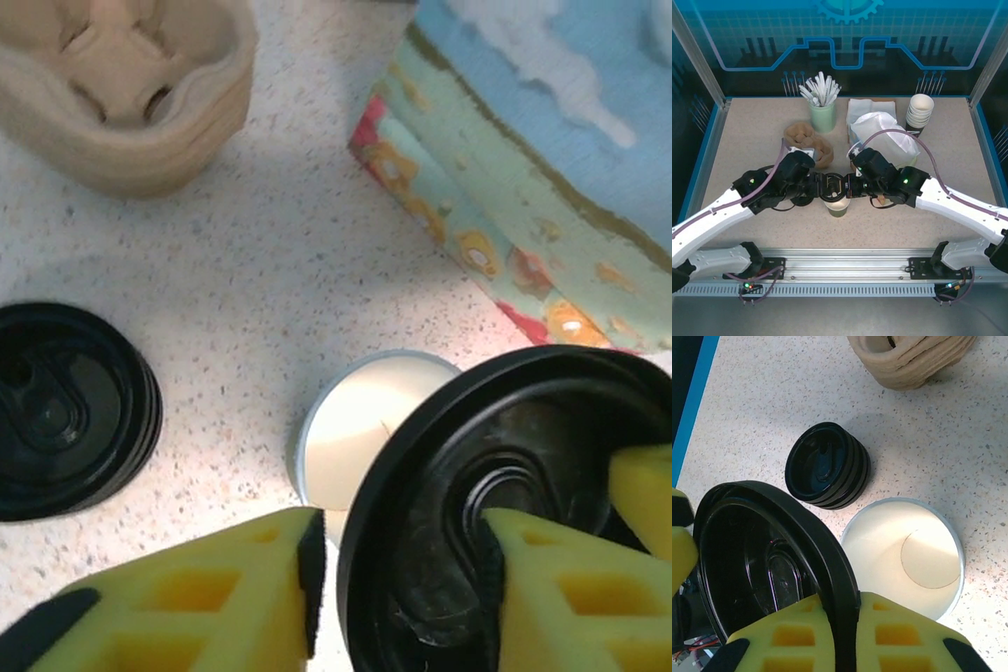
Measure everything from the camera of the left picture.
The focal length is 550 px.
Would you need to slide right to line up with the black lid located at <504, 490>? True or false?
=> true
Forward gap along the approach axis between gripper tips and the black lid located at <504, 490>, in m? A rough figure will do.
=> approximately 0.03 meters
